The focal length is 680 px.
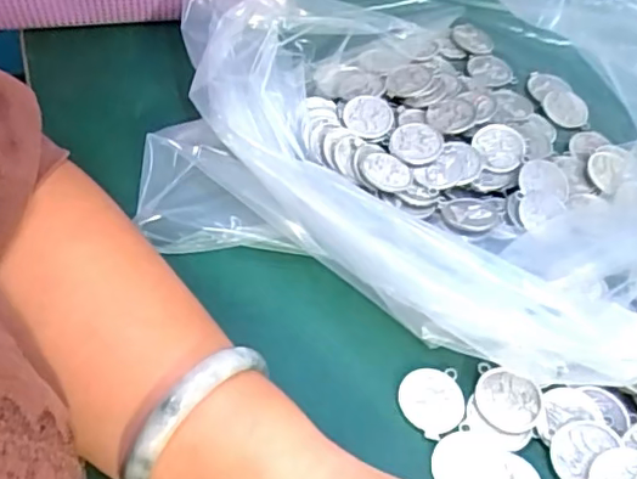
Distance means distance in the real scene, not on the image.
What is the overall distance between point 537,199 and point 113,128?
24.1 cm

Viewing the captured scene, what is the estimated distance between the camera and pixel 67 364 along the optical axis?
0.239 meters

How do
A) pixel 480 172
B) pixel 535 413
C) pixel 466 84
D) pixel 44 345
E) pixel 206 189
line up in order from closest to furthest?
1. pixel 44 345
2. pixel 535 413
3. pixel 206 189
4. pixel 480 172
5. pixel 466 84

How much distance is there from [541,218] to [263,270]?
15.1cm

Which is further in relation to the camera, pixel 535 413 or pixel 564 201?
pixel 564 201

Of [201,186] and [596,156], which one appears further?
[596,156]

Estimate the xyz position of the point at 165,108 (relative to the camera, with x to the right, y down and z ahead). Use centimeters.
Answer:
(-9.1, -7.8, 39.6)

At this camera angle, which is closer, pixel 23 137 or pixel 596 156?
pixel 23 137

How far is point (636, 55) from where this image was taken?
1.015 feet

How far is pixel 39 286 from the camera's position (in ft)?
0.806

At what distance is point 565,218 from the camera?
1.214 feet

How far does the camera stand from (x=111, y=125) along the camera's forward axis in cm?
38.2

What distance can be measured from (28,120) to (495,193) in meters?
0.248

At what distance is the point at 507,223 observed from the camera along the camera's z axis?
1.204 feet

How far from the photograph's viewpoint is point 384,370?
0.323 meters

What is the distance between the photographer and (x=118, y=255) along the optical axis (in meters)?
0.260

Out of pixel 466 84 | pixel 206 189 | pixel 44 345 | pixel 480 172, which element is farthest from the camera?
pixel 466 84

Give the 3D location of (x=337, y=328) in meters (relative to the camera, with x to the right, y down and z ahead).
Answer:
(0.009, 0.043, 0.334)

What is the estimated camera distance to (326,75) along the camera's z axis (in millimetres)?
407

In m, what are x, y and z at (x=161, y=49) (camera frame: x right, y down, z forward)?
(-0.102, -0.123, 0.430)

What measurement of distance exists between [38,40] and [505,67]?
305mm

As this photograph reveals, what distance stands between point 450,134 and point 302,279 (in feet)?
0.422

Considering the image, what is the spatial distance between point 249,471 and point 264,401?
0.025m
